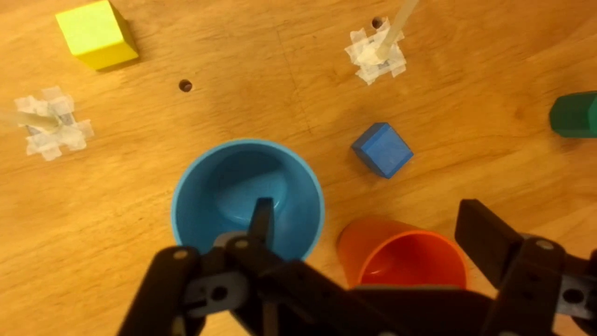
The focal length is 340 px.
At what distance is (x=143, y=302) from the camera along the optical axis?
0.087m

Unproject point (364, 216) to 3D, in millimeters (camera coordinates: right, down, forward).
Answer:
(56, 40, 294)

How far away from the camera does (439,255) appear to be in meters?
0.239

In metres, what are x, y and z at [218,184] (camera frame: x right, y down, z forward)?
(-0.060, 0.011, 0.253)

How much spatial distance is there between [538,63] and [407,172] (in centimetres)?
15.0

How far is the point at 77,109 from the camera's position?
0.251 m

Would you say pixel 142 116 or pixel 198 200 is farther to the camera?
pixel 142 116

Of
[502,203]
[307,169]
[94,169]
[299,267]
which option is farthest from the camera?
[502,203]

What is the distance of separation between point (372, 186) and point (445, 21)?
5.90 inches

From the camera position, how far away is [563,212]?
0.323 meters

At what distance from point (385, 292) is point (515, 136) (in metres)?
0.278

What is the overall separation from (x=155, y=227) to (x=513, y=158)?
12.35 inches

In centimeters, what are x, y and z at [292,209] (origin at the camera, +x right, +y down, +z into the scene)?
(-0.5, 2.7, 23.1)

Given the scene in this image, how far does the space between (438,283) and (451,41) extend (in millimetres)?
195

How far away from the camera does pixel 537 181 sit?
1.032 ft

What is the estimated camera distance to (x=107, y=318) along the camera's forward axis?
274 millimetres

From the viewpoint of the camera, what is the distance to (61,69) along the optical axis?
24.7 centimetres

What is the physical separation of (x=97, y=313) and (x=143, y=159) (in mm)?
129

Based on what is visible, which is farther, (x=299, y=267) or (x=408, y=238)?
(x=408, y=238)

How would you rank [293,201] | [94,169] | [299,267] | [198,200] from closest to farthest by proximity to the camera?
[299,267] → [198,200] → [293,201] → [94,169]

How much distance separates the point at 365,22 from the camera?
0.274m

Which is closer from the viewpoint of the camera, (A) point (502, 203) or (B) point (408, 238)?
(B) point (408, 238)

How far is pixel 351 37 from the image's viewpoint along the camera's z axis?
273mm
